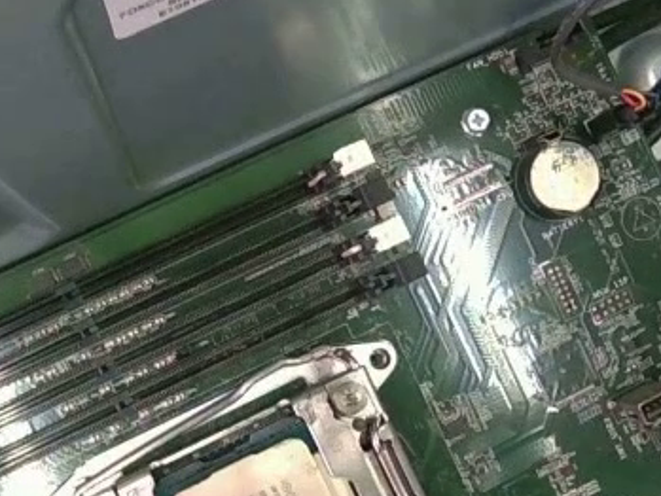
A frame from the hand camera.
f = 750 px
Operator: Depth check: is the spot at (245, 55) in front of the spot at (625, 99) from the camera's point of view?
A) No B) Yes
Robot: B)
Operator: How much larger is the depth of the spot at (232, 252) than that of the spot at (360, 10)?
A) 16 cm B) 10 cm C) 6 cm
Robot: C)
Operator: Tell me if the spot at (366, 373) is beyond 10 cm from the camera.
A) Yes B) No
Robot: A)
